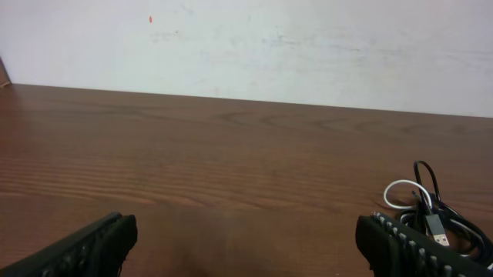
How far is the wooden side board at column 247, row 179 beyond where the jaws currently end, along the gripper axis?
23.3 cm from the fingertips.
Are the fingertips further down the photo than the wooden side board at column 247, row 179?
Yes.
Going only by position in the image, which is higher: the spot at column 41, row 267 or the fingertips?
The fingertips are higher in the image.
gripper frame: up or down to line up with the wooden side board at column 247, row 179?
Shift down.
